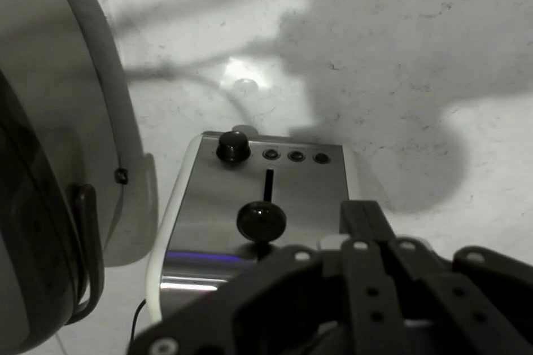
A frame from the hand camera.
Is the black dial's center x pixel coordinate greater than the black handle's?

yes

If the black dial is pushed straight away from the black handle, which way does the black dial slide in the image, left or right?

right

